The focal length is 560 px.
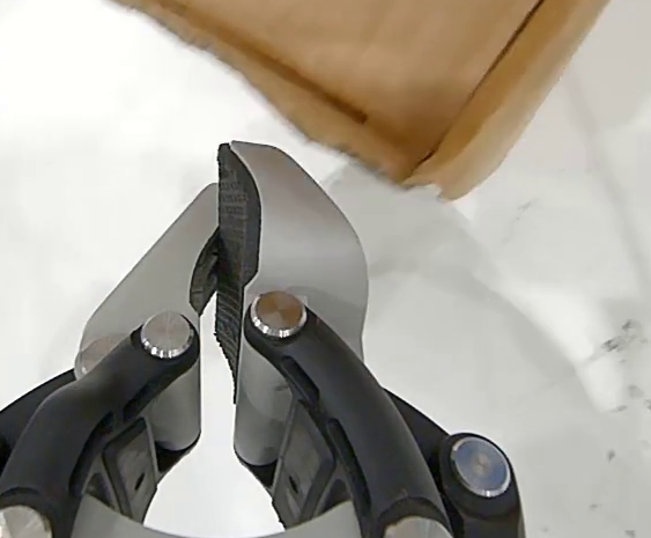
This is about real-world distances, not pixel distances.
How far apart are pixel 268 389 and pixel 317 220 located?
1.21 inches

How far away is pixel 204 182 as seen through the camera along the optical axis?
0.164 meters

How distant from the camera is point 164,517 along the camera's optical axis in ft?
0.650

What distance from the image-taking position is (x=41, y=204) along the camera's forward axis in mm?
191

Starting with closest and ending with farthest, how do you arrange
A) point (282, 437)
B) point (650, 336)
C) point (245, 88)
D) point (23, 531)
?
point (23, 531) < point (282, 437) < point (650, 336) < point (245, 88)

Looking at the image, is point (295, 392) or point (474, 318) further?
point (474, 318)

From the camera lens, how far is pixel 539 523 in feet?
0.492

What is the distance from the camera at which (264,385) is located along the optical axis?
0.084 metres

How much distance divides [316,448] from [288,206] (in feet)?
0.132

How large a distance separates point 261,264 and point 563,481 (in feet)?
0.320

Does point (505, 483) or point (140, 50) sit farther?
point (140, 50)

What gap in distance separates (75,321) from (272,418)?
138 mm

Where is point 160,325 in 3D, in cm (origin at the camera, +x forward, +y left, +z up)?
(8.3, 2.5, -0.9)

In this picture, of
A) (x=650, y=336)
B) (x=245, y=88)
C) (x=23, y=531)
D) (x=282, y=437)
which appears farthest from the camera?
(x=245, y=88)

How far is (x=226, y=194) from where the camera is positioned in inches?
4.27

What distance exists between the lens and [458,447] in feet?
0.258

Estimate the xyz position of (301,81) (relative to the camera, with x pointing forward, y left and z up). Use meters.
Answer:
(0.146, 0.007, 0.050)

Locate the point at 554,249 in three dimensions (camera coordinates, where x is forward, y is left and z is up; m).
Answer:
(0.134, -0.051, 0.004)

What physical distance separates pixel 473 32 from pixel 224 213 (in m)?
0.073

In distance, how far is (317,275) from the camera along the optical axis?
96 millimetres

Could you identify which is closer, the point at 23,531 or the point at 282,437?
the point at 23,531

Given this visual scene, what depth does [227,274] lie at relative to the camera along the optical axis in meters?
0.105

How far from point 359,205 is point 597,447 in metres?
0.078
